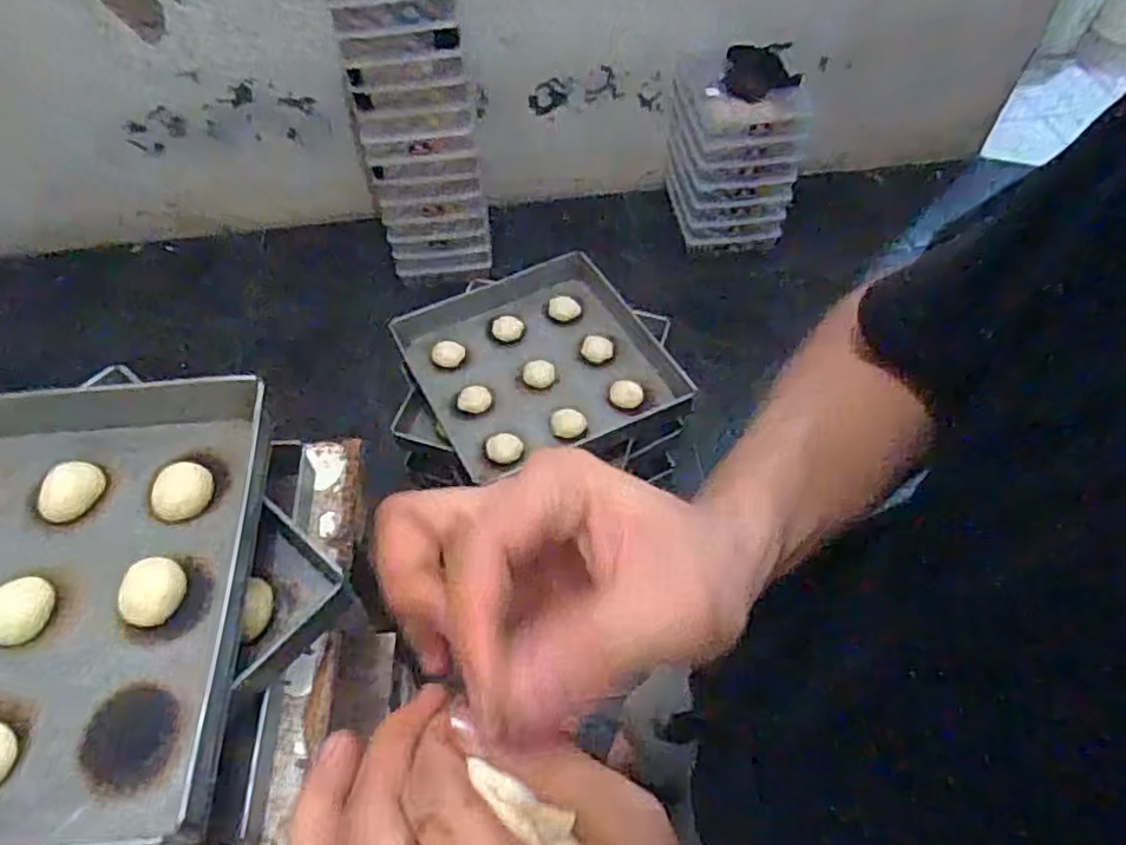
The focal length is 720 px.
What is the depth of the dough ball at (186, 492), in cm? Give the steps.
Edge pixels: (150, 492), (214, 492)
True size ~ 6.4 cm
Size in pixels = 214 - 150 = 64 px
Distance = focal length * true size / size in pixels = 720 * 6.4 / 64 = 72.0 cm
